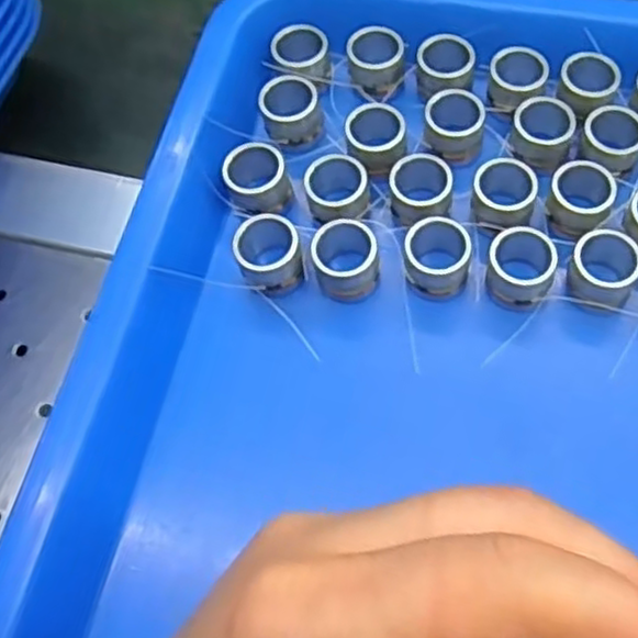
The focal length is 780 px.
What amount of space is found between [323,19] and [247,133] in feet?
0.212

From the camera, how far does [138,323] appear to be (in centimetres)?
28.5

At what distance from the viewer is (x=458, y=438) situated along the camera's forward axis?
309 millimetres

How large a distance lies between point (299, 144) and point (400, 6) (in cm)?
7.8

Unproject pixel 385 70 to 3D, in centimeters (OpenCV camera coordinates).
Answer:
(3.0, -11.0, 33.1)

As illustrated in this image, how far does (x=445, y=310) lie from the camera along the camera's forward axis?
1.016ft

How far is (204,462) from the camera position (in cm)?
29.0

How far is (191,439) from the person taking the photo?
0.290 metres

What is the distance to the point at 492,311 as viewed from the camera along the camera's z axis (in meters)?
0.310

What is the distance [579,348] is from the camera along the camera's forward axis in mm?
305

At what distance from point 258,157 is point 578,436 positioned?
169 mm

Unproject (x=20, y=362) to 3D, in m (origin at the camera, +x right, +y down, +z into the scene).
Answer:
(-0.113, 0.014, 0.318)

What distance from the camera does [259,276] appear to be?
0.297 metres

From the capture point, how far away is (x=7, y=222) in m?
0.353

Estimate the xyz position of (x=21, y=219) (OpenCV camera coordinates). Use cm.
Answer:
(-12.7, -4.6, 35.3)
